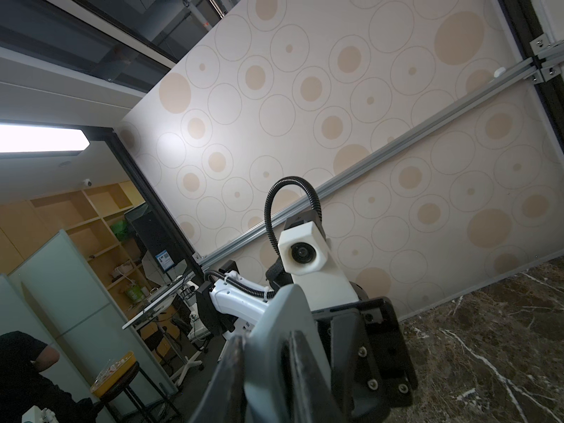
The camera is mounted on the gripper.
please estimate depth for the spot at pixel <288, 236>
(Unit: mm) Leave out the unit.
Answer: 192
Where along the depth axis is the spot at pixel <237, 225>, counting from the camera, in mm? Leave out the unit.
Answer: 759
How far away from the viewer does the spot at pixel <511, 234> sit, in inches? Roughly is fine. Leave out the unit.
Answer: 27
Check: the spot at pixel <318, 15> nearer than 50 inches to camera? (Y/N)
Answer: Y.
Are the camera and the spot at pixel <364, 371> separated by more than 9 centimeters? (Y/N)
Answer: Y.
